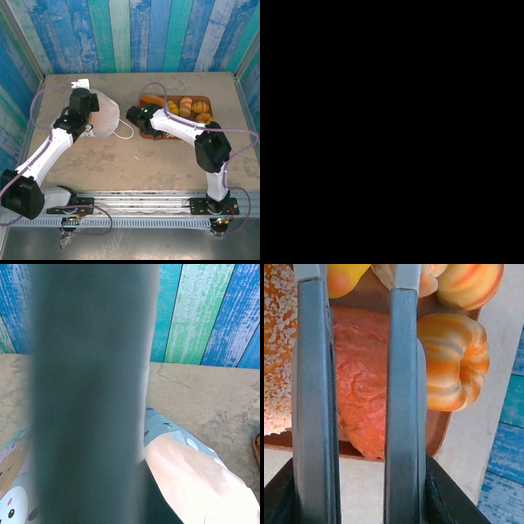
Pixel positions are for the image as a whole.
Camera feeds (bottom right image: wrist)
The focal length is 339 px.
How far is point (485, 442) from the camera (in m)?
0.459
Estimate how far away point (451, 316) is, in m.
0.294
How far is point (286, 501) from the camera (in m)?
0.071
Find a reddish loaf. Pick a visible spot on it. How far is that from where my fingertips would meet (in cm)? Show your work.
Where the fingertips would meet: pixel (361, 473), depth ~ 9.6 cm
Reddish loaf: pixel (360, 378), depth ~ 20.5 cm
Ahead = object depth - fingertip depth = 20.5 - 9.6 = 10.9 cm
Right of the fingertips ~ 0.1 cm
Down from the fingertips ~ -2.1 cm
Total distance = sqrt(ahead**2 + right**2 + down**2) = sqrt(10.9**2 + 0.1**2 + (-2.1)**2) = 11.1 cm
